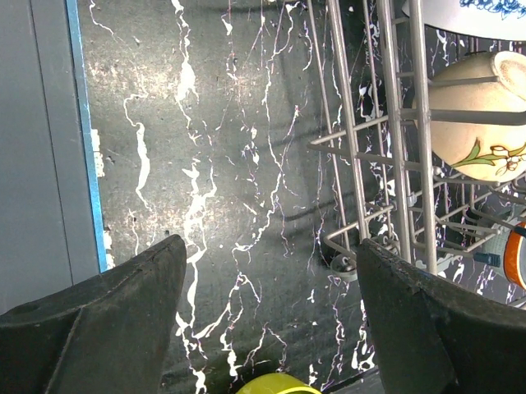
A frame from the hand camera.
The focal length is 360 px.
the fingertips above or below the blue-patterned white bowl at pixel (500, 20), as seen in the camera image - below
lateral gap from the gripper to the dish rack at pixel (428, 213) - right: 8.5 centimeters
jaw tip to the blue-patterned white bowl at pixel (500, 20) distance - 22.8 centimeters
